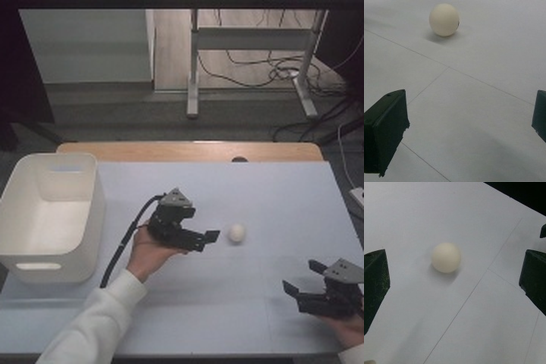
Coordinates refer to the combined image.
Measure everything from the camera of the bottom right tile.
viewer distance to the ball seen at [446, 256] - 7.9 in
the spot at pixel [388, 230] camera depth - 9.6 in
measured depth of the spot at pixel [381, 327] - 6.5 in
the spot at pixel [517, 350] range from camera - 7.7 in
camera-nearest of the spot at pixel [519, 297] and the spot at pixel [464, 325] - The spot at pixel [464, 325]
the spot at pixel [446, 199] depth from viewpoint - 13.2 in
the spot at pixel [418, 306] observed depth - 7.5 in
